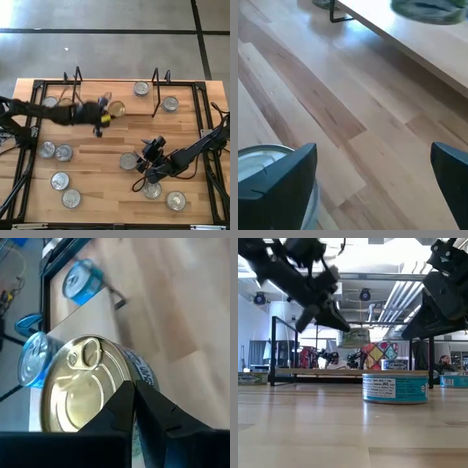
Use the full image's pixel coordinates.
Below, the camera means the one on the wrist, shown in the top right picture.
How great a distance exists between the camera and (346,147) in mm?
219

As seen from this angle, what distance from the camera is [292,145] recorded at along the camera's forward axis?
21.2cm

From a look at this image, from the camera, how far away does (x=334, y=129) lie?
23.3 cm

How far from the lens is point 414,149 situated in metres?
0.23

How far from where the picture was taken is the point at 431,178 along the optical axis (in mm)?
209

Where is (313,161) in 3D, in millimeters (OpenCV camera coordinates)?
(-18, 22, 98)

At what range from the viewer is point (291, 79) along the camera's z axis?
27.8cm

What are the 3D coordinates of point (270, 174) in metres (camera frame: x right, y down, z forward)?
(-0.028, 0.020, 0.070)

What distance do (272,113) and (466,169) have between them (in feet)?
0.68

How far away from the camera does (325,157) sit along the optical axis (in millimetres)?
208

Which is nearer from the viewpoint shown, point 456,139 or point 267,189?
point 267,189

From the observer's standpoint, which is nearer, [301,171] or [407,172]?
[301,171]

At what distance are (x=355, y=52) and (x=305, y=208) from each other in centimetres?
29.3

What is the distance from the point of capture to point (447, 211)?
0.19m

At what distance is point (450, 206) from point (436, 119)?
7.60 inches

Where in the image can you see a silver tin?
(255, 169)

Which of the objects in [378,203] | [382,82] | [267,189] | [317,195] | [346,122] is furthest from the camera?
[382,82]

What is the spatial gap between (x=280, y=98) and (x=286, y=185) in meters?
0.20
